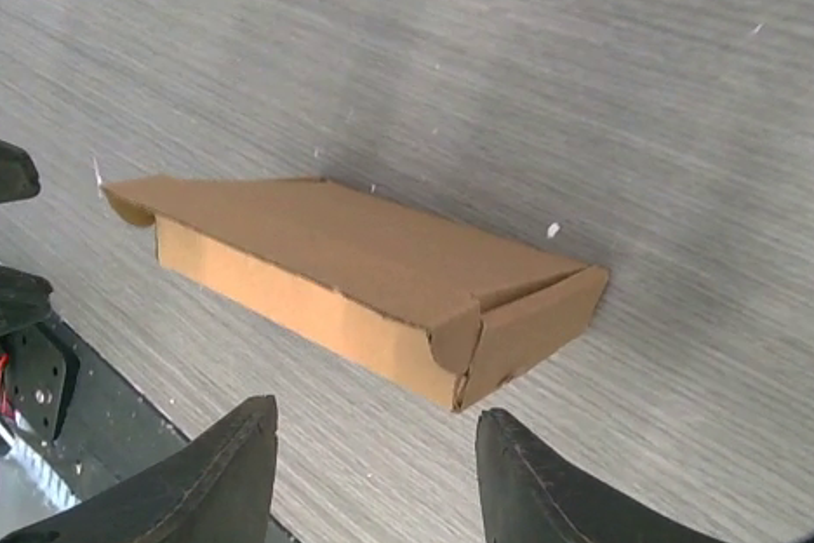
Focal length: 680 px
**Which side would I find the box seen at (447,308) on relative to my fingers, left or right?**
Relative to the gripper, the box seen at (447,308) is on the right.

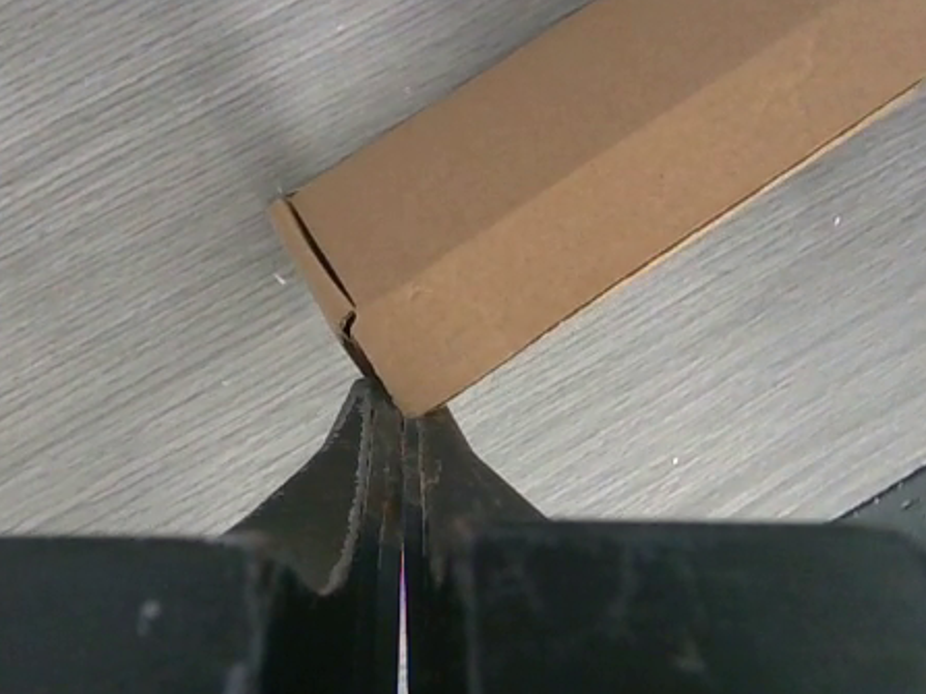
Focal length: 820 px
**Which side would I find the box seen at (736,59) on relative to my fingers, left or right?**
Relative to the gripper, the box seen at (736,59) is on the right.

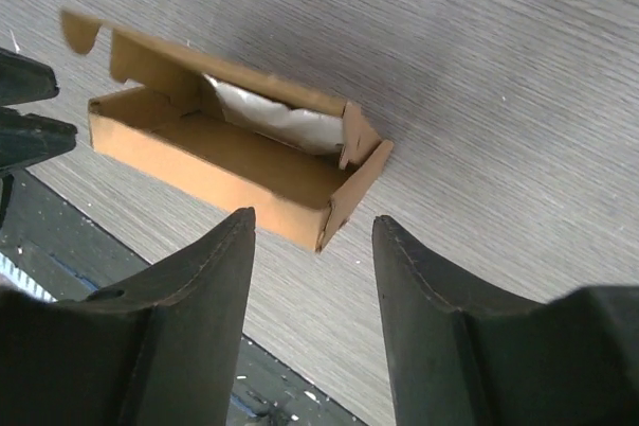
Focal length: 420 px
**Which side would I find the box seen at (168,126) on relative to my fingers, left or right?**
Relative to the gripper, the box seen at (168,126) is on the left.

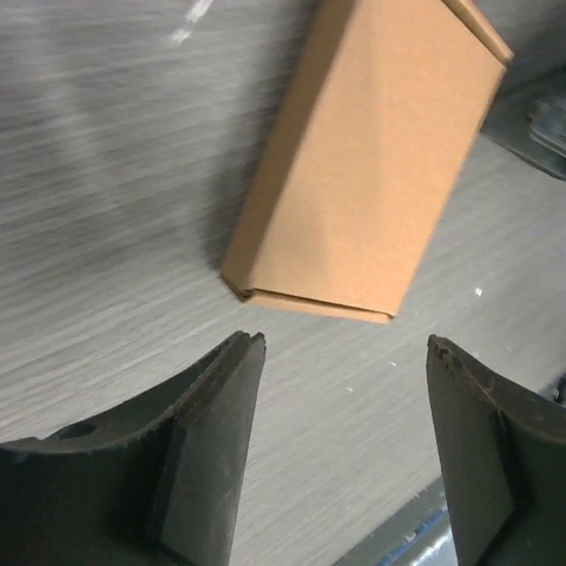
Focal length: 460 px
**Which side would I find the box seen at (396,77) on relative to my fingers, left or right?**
Relative to the gripper, the box seen at (396,77) is on the right.

